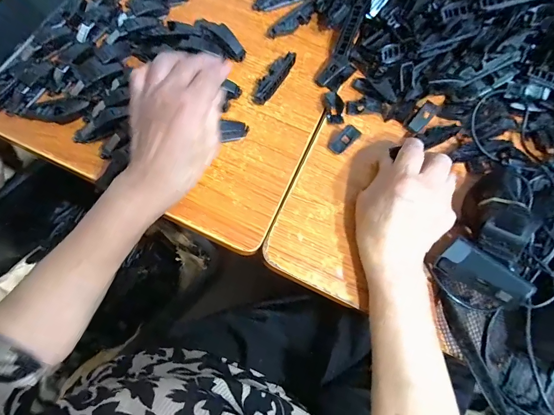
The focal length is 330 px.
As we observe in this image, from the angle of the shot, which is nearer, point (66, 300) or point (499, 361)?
point (66, 300)

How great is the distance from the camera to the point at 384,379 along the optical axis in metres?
0.309

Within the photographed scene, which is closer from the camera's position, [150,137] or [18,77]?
[150,137]

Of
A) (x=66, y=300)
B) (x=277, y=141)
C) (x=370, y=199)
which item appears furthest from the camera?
(x=277, y=141)

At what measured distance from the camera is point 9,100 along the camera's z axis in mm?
348

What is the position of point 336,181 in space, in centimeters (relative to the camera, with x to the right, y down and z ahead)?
(6.5, -2.9, 38.1)

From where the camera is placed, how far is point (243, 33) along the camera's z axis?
0.425m

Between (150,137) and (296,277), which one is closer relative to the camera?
(150,137)

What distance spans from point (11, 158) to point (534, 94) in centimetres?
91.2

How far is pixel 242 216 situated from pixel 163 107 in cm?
14.1

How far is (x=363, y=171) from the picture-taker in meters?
0.384

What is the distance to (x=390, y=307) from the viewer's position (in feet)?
1.050

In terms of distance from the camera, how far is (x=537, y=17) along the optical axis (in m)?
0.401

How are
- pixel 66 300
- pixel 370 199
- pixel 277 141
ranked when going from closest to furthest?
pixel 66 300 → pixel 370 199 → pixel 277 141

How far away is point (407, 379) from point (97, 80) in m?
0.437

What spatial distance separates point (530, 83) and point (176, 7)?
0.438 meters

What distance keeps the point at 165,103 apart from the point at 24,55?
252mm

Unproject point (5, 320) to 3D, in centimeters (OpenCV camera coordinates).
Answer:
(-22.8, 9.5, 25.8)

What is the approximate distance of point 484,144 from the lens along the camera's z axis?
0.406 meters

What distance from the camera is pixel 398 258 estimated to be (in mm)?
326

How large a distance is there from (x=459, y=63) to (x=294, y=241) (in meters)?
0.289

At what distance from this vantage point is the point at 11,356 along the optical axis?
24.3 cm

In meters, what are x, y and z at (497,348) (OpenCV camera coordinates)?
(0.215, 0.139, 0.355)
